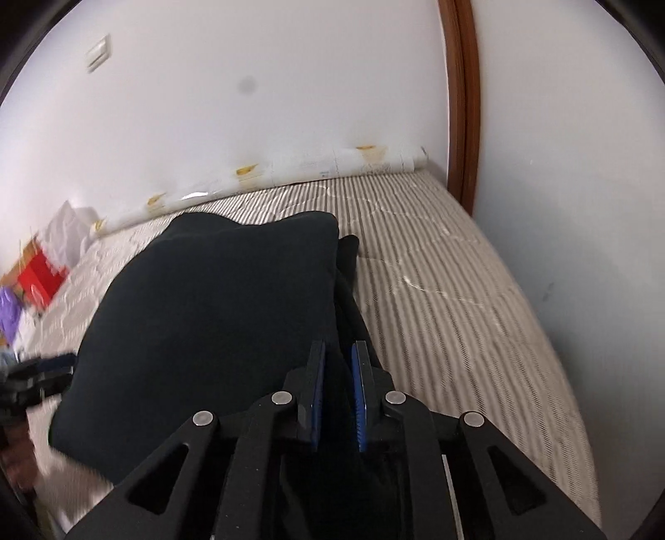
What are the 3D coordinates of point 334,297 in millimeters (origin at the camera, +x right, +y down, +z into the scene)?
(-2, 8, 184)

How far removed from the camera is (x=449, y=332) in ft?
0.679

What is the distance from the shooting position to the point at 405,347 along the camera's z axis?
0.203m

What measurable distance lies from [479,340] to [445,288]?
0.221ft

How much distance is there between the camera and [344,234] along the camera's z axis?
323 mm

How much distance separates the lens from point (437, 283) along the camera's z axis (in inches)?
9.87

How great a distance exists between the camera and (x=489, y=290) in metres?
0.234

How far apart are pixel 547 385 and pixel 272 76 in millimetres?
585

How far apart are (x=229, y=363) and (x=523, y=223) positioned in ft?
1.413

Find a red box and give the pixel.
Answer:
[42, 274]

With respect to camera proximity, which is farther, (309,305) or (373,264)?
(373,264)

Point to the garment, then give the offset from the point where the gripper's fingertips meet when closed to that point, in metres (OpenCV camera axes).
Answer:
(216, 316), offset (-0.080, -0.016, 0.028)

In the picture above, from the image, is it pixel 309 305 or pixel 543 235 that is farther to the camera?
pixel 543 235

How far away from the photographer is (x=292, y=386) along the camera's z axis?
0.086 metres

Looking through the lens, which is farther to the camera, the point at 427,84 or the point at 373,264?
the point at 427,84

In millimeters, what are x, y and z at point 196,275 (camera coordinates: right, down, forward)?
(-111, -8, 183)

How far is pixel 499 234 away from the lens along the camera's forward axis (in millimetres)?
396

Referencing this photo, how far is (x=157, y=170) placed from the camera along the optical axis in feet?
1.401

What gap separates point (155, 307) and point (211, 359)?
0.243ft
